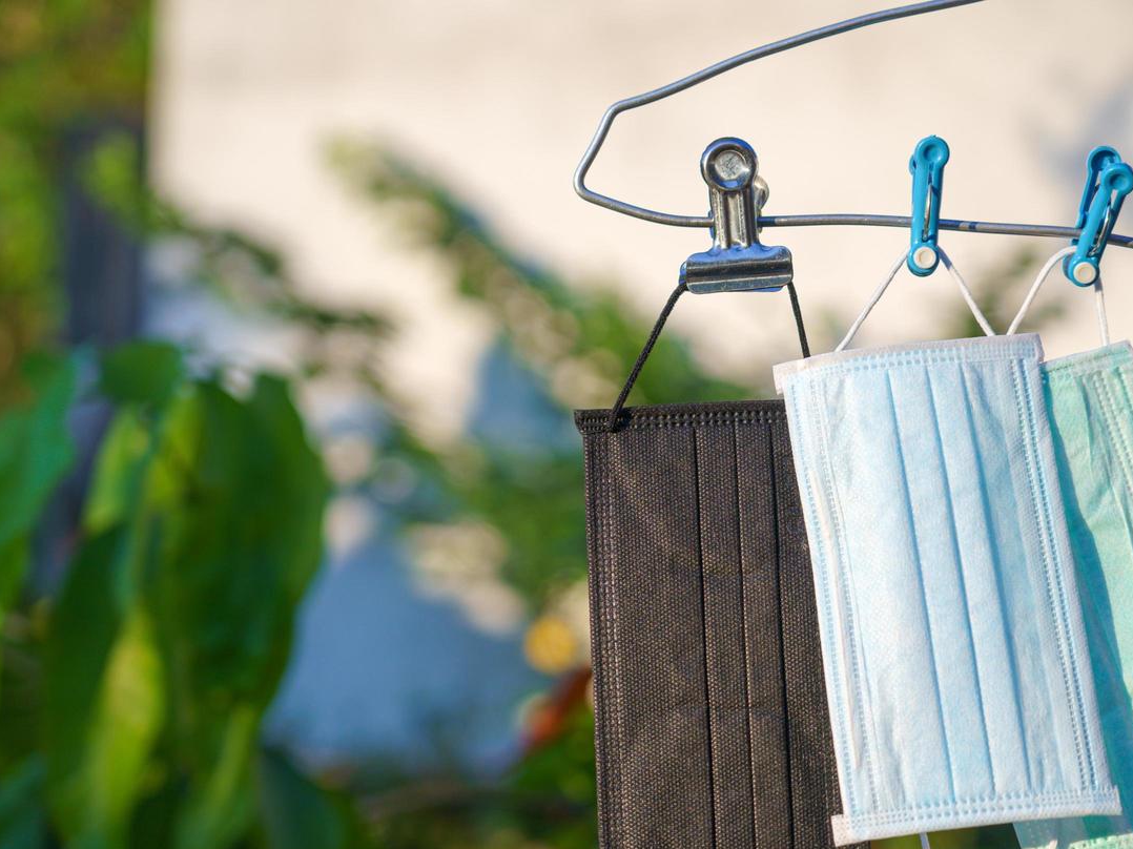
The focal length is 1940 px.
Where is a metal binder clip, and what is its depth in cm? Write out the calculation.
Position in the image: (735, 227)
Opposite edges: (728, 137), (739, 289)
Span in pixels = √((739 − 728)² + (289 − 137)²) = 152 px
Actual span ≈ 5.6 cm
Depth = focal length × actual span ÷ span in pixels = 1940 × 5.6 ÷ 152 = 71.5 cm
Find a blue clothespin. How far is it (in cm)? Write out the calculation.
Position in the image: (926, 203)
Opposite edges: (922, 273), (931, 137)
Span in pixels = √((931 − 922)² + (273 − 137)²) = 136 px
Actual span ≈ 5.1 cm
Depth = focal length × actual span ÷ span in pixels = 1940 × 5.1 ÷ 136 = 72.8 cm
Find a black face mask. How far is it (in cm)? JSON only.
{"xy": [709, 661], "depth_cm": 72.7}
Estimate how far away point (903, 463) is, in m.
0.706
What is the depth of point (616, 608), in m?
0.729
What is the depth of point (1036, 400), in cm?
71.5
